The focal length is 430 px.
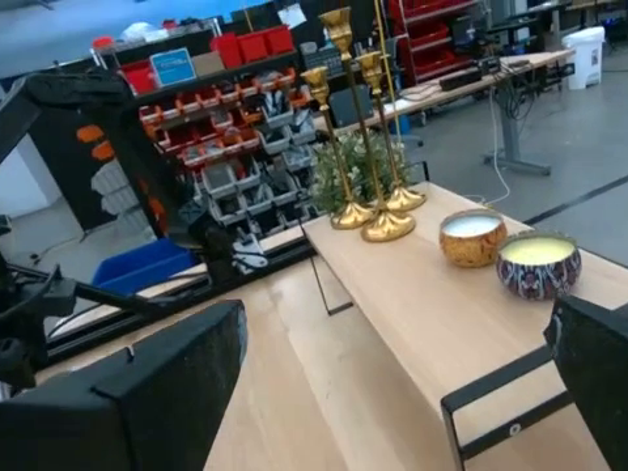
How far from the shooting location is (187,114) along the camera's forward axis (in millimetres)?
2367

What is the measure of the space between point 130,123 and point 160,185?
0.336ft

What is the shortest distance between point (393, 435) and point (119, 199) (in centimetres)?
272.2

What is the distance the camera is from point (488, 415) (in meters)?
0.240

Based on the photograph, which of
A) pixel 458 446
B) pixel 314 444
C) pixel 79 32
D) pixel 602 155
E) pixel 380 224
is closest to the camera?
pixel 458 446

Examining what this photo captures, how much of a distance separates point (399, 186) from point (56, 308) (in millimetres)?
477

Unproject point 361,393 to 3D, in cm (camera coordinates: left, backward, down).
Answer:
(-5.6, -48.9, 18.4)

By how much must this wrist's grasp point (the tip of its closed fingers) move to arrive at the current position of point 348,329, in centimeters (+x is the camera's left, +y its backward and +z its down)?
(-3.0, -49.7, 11.5)

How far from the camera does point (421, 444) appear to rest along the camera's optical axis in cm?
40.3

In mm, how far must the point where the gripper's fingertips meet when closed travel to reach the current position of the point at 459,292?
269

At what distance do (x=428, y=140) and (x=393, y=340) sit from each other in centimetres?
449.1

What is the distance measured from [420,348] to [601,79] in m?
5.945

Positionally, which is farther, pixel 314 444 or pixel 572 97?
pixel 572 97

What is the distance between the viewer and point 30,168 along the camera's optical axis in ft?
17.144

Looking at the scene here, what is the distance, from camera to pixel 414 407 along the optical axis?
446 millimetres

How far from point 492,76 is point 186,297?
8.337 ft

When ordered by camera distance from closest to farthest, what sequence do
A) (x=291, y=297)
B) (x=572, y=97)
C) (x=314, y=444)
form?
(x=314, y=444) < (x=291, y=297) < (x=572, y=97)

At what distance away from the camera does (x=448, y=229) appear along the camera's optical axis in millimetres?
386

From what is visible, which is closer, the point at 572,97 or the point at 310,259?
the point at 310,259

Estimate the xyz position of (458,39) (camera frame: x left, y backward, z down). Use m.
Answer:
(-1.739, -4.944, -2.349)

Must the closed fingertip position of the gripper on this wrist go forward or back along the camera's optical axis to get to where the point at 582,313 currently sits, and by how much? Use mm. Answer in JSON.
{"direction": "back", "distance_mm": 22}

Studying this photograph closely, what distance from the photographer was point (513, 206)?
264.1 centimetres

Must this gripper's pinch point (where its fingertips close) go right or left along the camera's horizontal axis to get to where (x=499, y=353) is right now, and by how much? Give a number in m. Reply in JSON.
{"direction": "right", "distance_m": 0.106}

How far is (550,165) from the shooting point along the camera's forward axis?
118.68 inches

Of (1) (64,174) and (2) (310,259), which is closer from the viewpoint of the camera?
(2) (310,259)

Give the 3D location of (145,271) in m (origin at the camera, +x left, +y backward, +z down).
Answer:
(0.906, -2.395, 0.197)

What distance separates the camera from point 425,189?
0.593 metres
